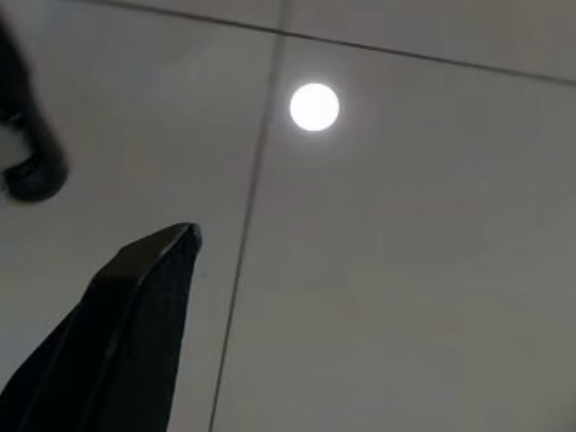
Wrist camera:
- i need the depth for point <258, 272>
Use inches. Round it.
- Roughly 30 inches.
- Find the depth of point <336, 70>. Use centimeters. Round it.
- Point <336, 70> sits about 70 centimeters away.
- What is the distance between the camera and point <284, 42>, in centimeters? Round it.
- It's 68 centimeters away.
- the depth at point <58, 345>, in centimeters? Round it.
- About 8 centimeters from the camera.
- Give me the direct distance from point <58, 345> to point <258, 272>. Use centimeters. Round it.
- Just about 68 centimeters.
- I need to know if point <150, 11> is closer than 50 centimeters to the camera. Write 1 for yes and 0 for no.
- 0
